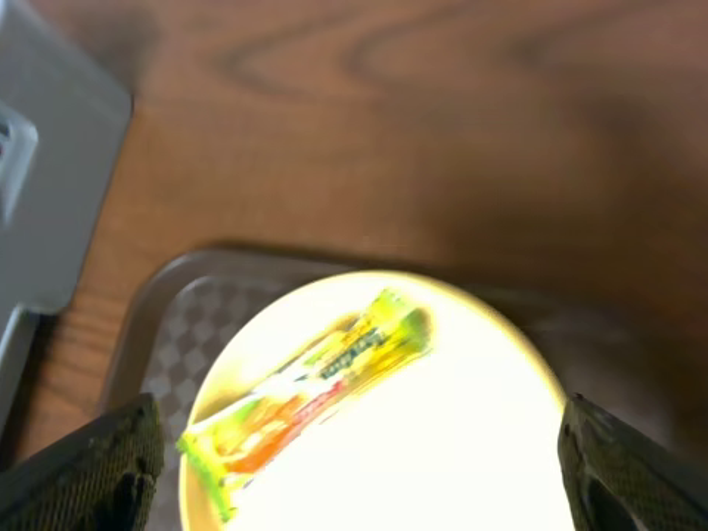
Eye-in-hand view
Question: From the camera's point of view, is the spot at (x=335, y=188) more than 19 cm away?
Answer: Yes

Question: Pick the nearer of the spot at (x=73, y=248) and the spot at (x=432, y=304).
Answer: The spot at (x=432, y=304)

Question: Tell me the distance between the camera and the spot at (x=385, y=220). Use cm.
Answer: Around 28.0 cm

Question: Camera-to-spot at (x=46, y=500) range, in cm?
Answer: Around 6.1 cm

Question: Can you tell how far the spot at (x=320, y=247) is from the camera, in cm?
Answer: Around 28.4 cm

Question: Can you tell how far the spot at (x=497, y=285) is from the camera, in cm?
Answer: Around 25.6 cm

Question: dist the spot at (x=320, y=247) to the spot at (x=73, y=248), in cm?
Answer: Around 16.4 cm

